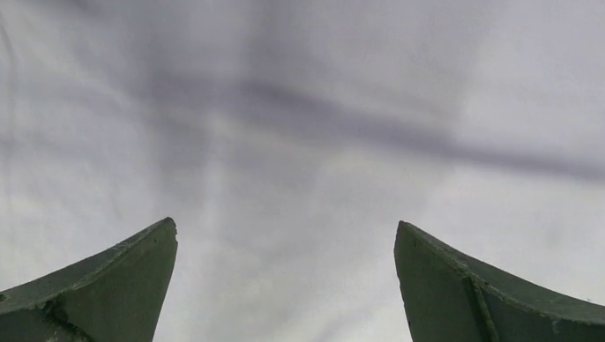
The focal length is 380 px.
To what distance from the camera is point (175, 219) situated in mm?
193

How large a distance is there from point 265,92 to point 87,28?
0.079 m

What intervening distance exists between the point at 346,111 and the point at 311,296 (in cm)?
11.2

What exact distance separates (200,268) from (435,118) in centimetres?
14.9

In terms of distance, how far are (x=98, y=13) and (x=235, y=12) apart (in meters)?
0.056

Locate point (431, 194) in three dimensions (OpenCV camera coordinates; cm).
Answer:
(7.2, 1.3, 21.6)

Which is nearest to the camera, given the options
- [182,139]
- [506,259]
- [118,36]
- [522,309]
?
[522,309]

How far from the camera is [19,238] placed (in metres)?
0.181

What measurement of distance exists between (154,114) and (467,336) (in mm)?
151

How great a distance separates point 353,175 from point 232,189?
6.4 cm

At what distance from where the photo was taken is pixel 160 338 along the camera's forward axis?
0.217m

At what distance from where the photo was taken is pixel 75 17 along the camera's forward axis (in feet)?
0.504

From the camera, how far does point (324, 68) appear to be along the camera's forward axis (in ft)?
0.593

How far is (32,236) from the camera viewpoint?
0.598ft

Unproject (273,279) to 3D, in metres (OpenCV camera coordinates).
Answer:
(-0.017, 0.063, 0.217)

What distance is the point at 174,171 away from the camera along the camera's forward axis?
184 mm

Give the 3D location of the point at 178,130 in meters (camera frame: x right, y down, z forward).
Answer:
(-0.059, -0.019, 0.178)

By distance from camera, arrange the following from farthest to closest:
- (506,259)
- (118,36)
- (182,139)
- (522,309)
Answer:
(506,259)
(182,139)
(118,36)
(522,309)

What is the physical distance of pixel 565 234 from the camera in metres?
0.245

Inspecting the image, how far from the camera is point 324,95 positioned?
0.608ft

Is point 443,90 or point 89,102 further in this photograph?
point 443,90

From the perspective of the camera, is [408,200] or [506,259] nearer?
[408,200]

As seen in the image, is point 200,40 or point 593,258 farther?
point 593,258
